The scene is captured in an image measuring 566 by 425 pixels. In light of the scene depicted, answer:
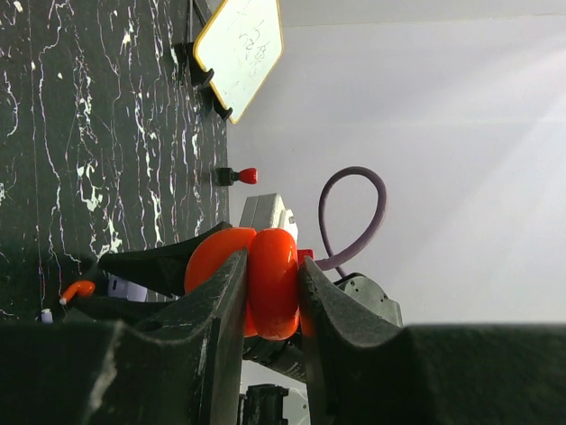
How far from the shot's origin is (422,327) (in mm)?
34

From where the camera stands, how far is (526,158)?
80.4 centimetres

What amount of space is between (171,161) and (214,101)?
26.7 cm

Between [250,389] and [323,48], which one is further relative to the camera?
[323,48]

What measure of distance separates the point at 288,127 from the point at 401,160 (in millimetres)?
276

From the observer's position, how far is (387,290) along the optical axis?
83.9cm

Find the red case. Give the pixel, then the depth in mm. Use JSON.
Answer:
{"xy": [272, 295], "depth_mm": 133}

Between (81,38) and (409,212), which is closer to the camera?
(81,38)

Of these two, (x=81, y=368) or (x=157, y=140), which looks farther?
(x=157, y=140)

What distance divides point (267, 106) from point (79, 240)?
65.1cm

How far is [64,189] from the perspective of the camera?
0.27 metres

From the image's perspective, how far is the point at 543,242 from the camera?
2.640 feet

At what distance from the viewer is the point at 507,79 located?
806mm

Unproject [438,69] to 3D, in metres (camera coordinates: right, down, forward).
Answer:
(0.360, -0.330, 0.820)

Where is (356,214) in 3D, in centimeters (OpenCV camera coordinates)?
(17.4, 0.4, 84.3)

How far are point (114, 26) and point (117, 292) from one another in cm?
26.1

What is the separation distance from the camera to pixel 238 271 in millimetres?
119

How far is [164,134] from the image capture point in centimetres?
46.3
